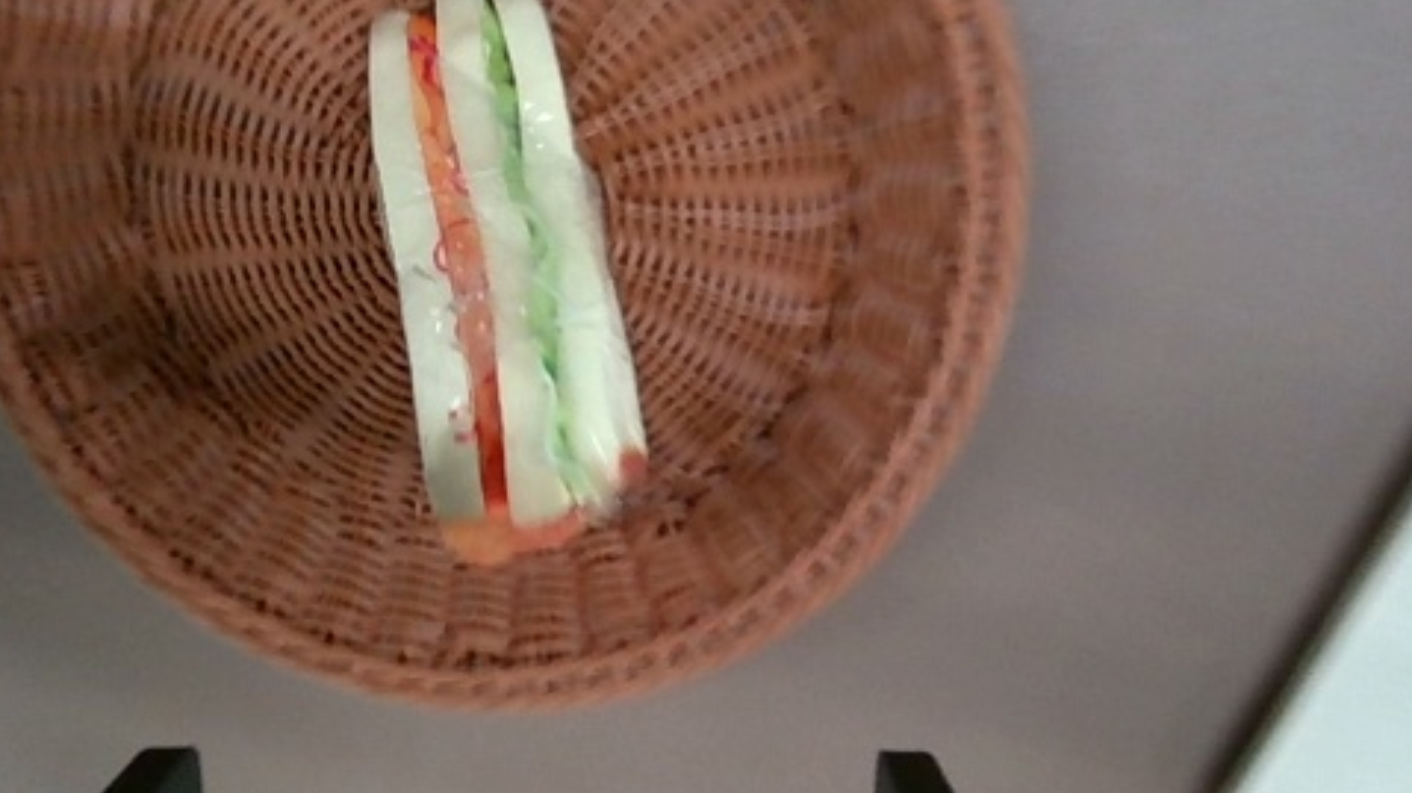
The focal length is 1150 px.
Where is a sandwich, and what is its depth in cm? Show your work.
Pixel: (523, 378)
Edge pixels: (399, 288), (606, 254)
Apparent size = √((606 - 399)² + (288 - 254)²) = 210 px
Actual size ≈ 5.0 cm
Depth = focal length · actual size / apparent size = 1150 · 5.0 / 210 = 27.4 cm
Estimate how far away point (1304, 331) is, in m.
0.354
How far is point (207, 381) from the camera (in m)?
0.371
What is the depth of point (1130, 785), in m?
0.411
